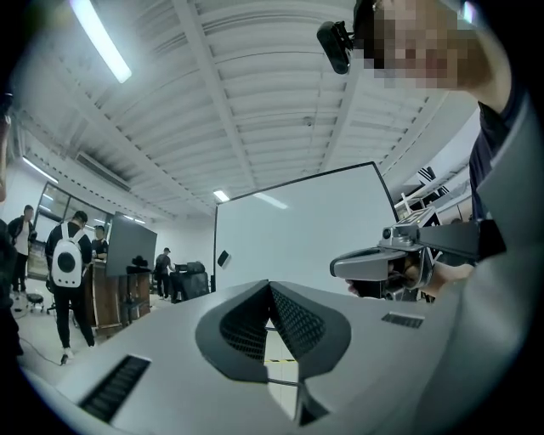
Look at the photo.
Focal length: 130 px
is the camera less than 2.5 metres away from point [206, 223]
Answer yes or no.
No

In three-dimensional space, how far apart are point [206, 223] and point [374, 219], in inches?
174.1 inches

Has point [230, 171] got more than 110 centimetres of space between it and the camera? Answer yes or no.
Yes

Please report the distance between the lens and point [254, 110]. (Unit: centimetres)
136.8 centimetres

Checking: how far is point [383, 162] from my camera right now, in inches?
91.1 inches

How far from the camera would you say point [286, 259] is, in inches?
27.8 inches

